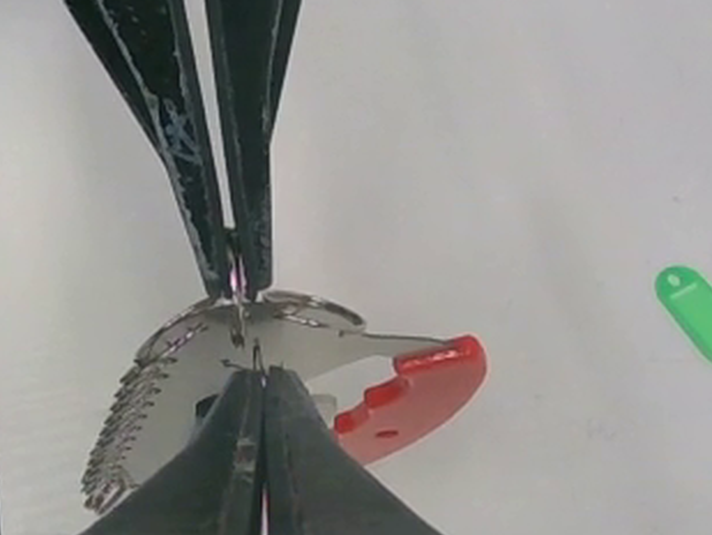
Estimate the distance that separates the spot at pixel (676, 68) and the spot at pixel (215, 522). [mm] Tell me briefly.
That's roughly 421 millimetres.

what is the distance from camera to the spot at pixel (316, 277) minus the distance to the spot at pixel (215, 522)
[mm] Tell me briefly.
by 287 millimetres

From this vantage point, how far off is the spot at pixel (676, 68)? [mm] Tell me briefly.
452 millimetres, roughly.

